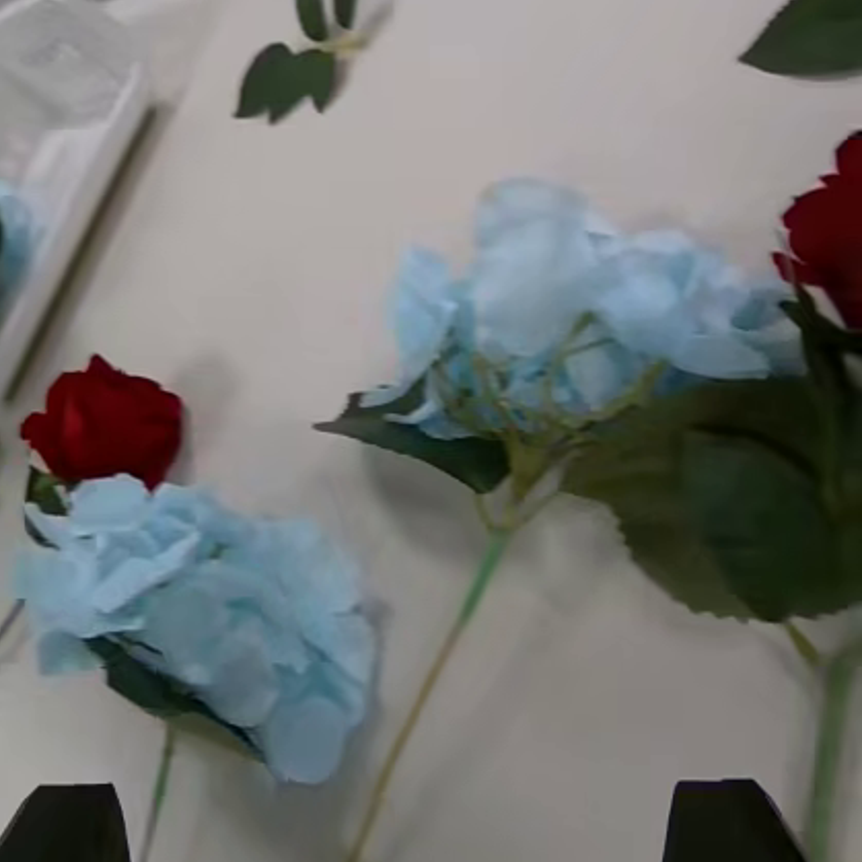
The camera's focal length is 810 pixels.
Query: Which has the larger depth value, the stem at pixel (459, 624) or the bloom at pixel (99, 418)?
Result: the bloom
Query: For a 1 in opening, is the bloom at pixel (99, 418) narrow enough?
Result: no
